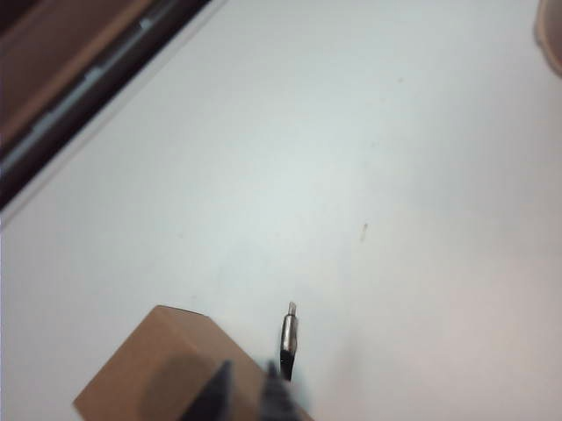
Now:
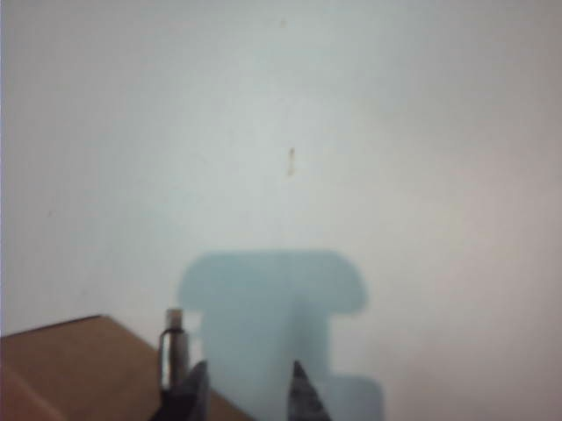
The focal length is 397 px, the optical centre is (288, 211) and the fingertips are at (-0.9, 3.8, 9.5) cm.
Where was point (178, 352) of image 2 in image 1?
[293, 329]
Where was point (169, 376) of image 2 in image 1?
[288, 342]
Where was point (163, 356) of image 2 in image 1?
[286, 328]
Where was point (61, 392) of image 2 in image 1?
[201, 344]
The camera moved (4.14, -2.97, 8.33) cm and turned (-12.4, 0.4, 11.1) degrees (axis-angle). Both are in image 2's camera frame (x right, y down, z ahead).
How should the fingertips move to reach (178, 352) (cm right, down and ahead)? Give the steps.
In image 1: (293, 329)
Lens distortion: small
With the camera's turn undone = (293, 329) rotated by (12.4, -0.4, -11.1) degrees = (304, 238)
Shift in x = 304 − 178 = 126 px
Pixels from centre = 304 − 288 = 16 px
Depth = (focal length × move right − pixels from centre × move ahead) / shift = (397 × 4.14 − 16 × 8.33) / 126 = (1643.58 − 133.28) / 126 = 1510.3 / 126 = 12.0 cm
Right of the camera = (x − centre x) × depth / focal length = (178 − 288) × 12.0 / 397 = -3.3 cm
Down from the camera = (y − centre y) × depth / focal length = (352 − 211) × 12.0 / 397 = 4.3 cm
Offset = (right, down, depth) − fingertips = (-3.3, 4.3, 12.0) − (-0.9, 3.8, 9.5) = (-2.4, 0.5, 2.5) cm
Would closing now pinch that exact spot? no
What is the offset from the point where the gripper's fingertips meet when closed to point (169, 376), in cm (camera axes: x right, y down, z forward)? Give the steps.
In image 1: (288, 342)
Lens distortion: small
With the camera's turn undone = (288, 342) rotated by (12.4, -0.4, -11.1) degrees = (301, 250)
Shift in x = 301 − 169 = 132 px
Pixels from centre = 301 − 288 = 13 px
Depth = (focal length × move right − pixels from centre × move ahead) / shift = (397 × 4.14 − 13 × 8.33) / 132 = (1643.58 − 108.29) / 132 = 1535.29 / 132 = 11.6 cm
Right of the camera = (x − centre x) × depth / focal length = (169 − 288) × 11.6 / 397 = -3.5 cm
Down from the camera = (y − centre y) × depth / focal length = (376 − 211) × 11.6 / 397 = 4.8 cm
Offset = (right, down, depth) − fingertips = (-3.5, 4.8, 11.6) − (-0.9, 3.8, 9.5) = (-2.6, 1.0, 2.1) cm
Would closing now pinch that exact spot? no
